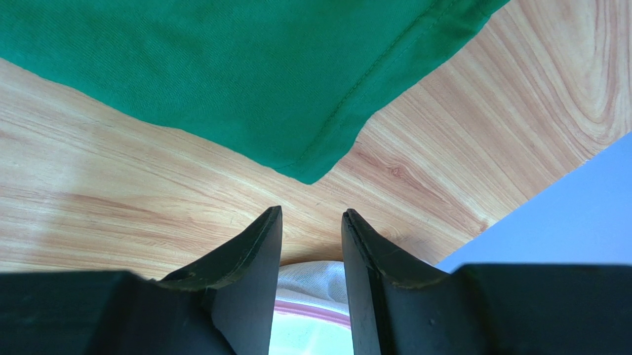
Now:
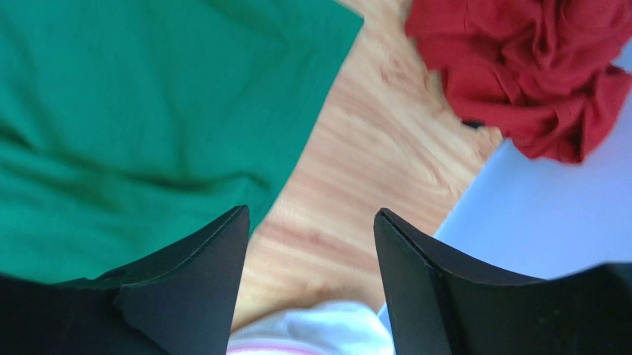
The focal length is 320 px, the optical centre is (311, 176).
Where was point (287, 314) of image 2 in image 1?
[329, 268]
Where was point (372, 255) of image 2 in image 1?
[458, 204]
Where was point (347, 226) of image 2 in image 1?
[446, 160]
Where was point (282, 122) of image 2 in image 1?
out of view
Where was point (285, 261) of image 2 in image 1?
[342, 198]
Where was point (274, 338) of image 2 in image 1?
[309, 299]
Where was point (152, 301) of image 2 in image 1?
on the gripper
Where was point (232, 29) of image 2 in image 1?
out of view
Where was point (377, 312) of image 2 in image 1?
hidden
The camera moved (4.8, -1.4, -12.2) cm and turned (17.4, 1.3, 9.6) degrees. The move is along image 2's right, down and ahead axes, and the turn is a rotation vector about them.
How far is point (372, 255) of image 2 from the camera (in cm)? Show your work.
Same point in image 1: (458, 204)
Lens distortion: small
Without the rotation = (458, 204) rotated by (-17.4, -1.3, -9.6) degrees = (469, 280)
Parallax in x = 469 - 372 = 97 px
Pixels from centre = 469 - 311 = 158 px
Depth = (focal length · move right - pixels from centre · move ahead) / parallax = (320 · 4.8 - 158 · (-12.2)) / 97 = (1536 - (-1927.6)) / 97 = 3463.6 / 97 = 35.7 cm
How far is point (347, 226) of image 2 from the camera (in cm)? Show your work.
Same point in image 1: (446, 160)
Lens distortion: small
Without the rotation = (446, 160) rotated by (-17.4, -1.3, -9.6) degrees = (444, 236)
Parallax in x = 444 - 347 = 97 px
Pixels from centre = 444 - 311 = 133 px
Depth = (focal length · move right - pixels from centre · move ahead) / parallax = (320 · 4.8 - 133 · (-12.2)) / 97 = (1536 - (-1622.6)) / 97 = 3158.6 / 97 = 32.6 cm
